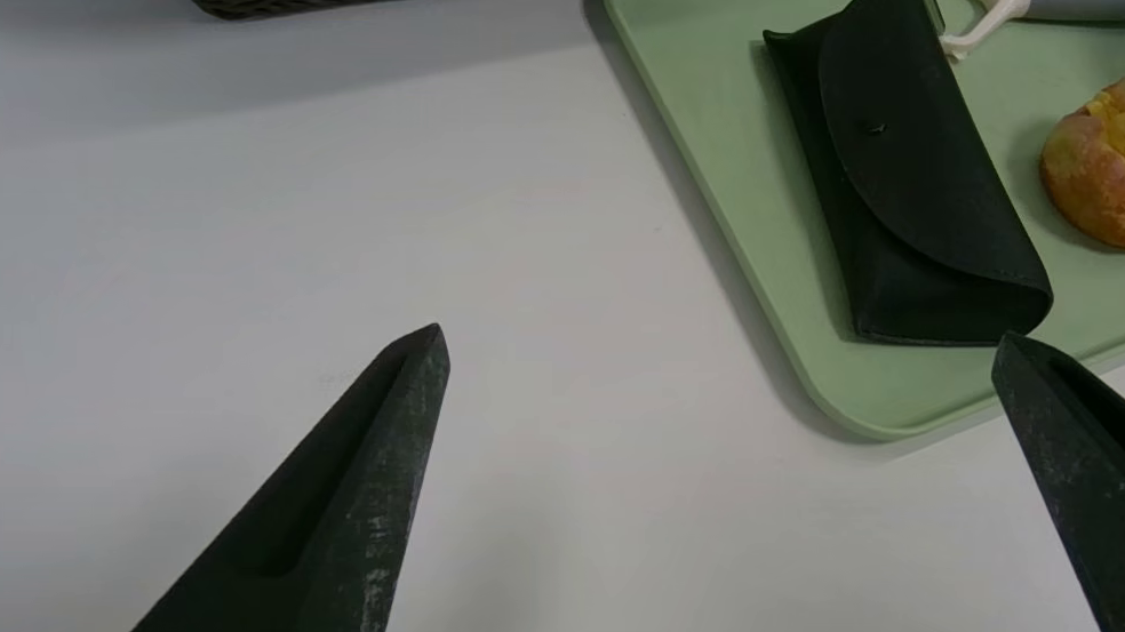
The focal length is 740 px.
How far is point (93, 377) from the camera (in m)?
0.24
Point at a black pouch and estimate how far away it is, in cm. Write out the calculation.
Position in the image: (943, 271)
Edge pixels: (825, 213), (982, 143)
Size in pixels = √((982 − 825)² + (213 − 143)²) = 172 px
Real size ≈ 6.8 cm
Distance from the camera = focal length × real size ÷ size in pixels = 740 × 6.8 ÷ 172 = 29.3 cm
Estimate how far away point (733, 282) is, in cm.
29.4
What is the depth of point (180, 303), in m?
0.25
